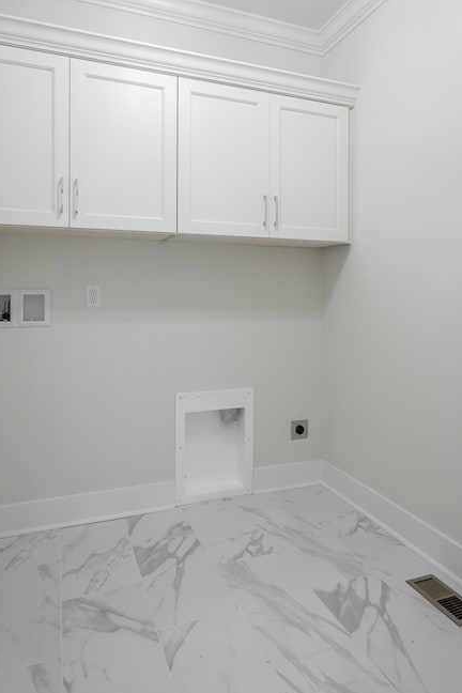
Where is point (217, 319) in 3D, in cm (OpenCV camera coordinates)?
(-7, -16, 287)

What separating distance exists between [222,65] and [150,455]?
1.98m

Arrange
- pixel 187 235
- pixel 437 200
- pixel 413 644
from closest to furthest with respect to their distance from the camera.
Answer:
1. pixel 413 644
2. pixel 437 200
3. pixel 187 235

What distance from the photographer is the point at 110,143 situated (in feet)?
7.43

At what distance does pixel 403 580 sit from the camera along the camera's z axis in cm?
212

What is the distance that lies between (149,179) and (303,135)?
85 centimetres

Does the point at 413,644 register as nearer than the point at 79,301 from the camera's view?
Yes

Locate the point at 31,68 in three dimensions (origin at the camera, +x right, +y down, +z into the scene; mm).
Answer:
(-828, -1157, 2118)

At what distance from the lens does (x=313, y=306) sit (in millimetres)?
3083

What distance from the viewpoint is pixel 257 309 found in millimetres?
2950

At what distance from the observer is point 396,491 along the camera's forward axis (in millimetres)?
2493

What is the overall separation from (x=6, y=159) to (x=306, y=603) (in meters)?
2.08

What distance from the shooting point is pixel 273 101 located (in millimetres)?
2498

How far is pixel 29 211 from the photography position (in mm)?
2177

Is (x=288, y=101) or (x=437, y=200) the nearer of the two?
(x=437, y=200)

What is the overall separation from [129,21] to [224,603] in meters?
2.70

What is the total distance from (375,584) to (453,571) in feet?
1.07

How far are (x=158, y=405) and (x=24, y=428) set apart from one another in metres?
0.64

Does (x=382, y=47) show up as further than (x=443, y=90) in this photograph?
Yes

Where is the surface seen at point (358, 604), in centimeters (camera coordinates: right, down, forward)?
(47, 93, 198)

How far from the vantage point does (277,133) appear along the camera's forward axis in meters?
2.52

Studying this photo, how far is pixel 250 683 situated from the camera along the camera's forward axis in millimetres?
1635

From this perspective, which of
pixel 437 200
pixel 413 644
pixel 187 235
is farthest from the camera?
pixel 187 235
